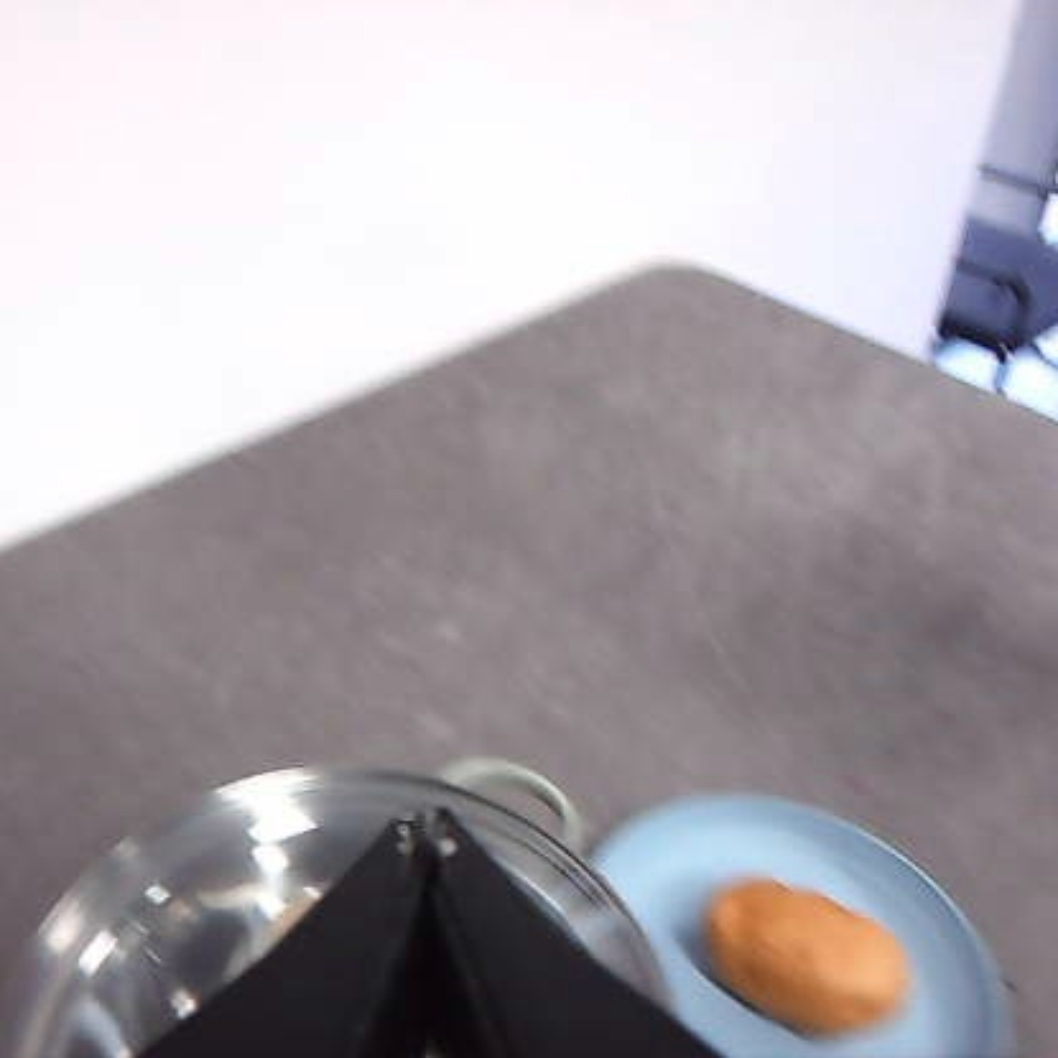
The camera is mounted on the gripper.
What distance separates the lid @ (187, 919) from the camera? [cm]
47.9 centimetres from the camera.
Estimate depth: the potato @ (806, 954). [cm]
Its depth is about 52.8 centimetres.
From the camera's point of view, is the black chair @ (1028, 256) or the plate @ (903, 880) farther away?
The black chair sits farther back.
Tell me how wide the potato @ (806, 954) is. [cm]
roughly 6.0 centimetres
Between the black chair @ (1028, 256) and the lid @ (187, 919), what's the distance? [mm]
About 2056 millimetres.
